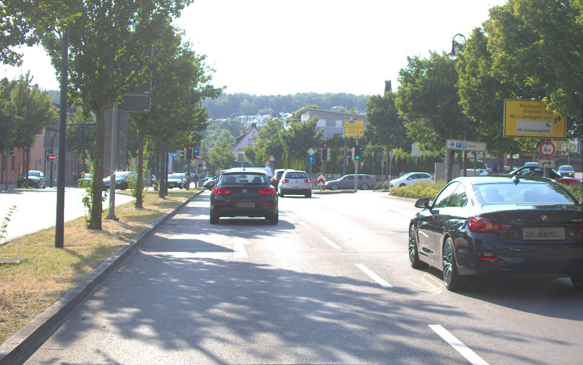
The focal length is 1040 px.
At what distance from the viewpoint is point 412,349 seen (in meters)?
8.76

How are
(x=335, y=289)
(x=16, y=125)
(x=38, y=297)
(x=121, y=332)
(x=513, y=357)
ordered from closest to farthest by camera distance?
(x=513, y=357)
(x=121, y=332)
(x=38, y=297)
(x=335, y=289)
(x=16, y=125)

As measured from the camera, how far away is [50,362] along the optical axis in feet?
26.2

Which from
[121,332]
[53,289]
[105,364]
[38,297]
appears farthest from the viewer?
[53,289]

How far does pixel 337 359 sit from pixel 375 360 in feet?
0.98

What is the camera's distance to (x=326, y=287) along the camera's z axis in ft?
42.4

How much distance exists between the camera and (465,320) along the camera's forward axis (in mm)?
10473

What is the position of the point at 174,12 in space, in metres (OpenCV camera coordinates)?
(-2.37, -3.41, 21.42)

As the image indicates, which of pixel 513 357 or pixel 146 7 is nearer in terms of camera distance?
pixel 513 357

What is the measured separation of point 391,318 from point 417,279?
12.5 feet

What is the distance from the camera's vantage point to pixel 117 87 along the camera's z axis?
21045mm

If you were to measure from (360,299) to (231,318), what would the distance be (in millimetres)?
2080

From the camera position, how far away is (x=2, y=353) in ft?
25.0

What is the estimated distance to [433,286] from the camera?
1330cm

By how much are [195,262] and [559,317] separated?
6.91 m

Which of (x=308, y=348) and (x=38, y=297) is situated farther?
(x=38, y=297)

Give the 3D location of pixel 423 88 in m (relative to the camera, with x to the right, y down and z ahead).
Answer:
(6.56, -4.40, 50.83)

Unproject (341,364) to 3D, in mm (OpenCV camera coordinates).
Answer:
(399, 1427, 8067)

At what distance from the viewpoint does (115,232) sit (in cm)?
2108

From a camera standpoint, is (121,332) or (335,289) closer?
(121,332)

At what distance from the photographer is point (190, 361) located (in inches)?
318

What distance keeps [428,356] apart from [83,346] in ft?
9.29

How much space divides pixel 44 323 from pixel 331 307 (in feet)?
11.2
